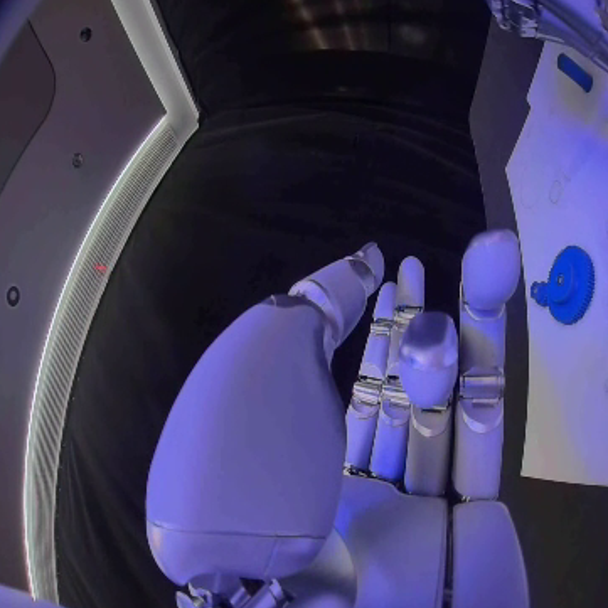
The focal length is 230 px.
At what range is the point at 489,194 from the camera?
35.6 cm

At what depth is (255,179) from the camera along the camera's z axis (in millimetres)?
1010

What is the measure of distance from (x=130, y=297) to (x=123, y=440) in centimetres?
53.5

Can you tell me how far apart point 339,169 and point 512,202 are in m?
0.745

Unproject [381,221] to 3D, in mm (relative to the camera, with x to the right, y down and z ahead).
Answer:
(270, -241, 781)

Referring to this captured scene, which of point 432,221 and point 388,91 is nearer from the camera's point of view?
point 432,221

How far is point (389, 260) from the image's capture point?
719 millimetres

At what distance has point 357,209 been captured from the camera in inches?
32.24

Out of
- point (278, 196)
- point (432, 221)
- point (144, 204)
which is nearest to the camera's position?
point (432, 221)

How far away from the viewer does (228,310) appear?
0.794 m

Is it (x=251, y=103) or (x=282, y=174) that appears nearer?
(x=282, y=174)

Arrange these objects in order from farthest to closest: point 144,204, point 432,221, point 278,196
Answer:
point 144,204 → point 278,196 → point 432,221

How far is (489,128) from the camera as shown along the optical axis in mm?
350

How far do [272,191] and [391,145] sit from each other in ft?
1.813

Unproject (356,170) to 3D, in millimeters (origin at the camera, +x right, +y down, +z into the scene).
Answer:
(206, -446, 894)

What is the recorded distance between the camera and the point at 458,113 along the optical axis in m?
0.889

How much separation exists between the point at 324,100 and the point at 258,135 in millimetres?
406

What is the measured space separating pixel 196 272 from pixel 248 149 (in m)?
0.605

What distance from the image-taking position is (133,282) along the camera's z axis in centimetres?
99.2

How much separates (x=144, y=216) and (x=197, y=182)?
393 millimetres

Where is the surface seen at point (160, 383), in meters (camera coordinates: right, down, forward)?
(-0.548, 0.222, 0.764)

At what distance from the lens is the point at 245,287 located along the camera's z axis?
810 mm

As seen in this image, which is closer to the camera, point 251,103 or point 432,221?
point 432,221
